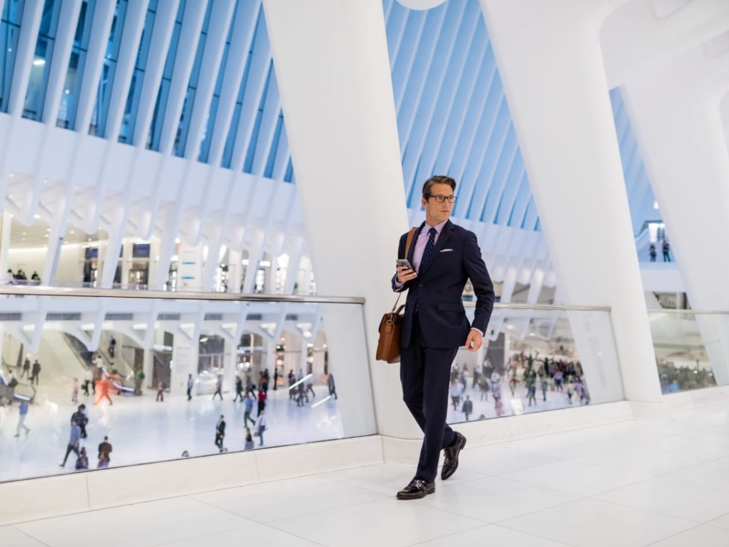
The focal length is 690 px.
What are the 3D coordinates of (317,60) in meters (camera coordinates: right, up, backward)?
(-0.38, 1.72, -5.48)

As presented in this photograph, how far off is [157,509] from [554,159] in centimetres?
660

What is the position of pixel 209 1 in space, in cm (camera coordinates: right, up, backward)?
(-519, 908, -2254)

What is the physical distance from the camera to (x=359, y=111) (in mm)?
5274

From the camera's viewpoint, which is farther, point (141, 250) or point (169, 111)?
point (141, 250)

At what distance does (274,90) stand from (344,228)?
20285 mm

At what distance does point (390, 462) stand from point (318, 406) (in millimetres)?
656

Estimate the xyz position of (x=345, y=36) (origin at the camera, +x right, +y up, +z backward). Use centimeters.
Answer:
(-15, 184, -527)

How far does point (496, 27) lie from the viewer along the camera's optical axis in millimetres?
8834

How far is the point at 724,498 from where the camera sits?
12.9 ft

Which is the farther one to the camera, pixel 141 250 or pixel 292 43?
pixel 141 250

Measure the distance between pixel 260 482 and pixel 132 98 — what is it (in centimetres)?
1995

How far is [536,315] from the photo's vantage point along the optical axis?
714 centimetres

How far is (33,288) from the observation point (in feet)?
11.3

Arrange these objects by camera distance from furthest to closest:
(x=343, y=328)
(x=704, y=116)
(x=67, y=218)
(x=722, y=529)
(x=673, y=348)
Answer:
1. (x=67, y=218)
2. (x=704, y=116)
3. (x=673, y=348)
4. (x=343, y=328)
5. (x=722, y=529)

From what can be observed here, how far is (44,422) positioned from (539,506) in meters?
2.60

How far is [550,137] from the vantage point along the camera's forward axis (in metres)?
8.53

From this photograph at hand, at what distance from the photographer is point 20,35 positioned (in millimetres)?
18244

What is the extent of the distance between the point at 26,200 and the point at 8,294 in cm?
1816

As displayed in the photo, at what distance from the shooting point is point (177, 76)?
21.7 metres

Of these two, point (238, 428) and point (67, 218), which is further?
point (67, 218)

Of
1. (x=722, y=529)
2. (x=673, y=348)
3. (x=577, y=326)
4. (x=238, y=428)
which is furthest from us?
(x=673, y=348)

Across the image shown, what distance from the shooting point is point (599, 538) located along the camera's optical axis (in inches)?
122
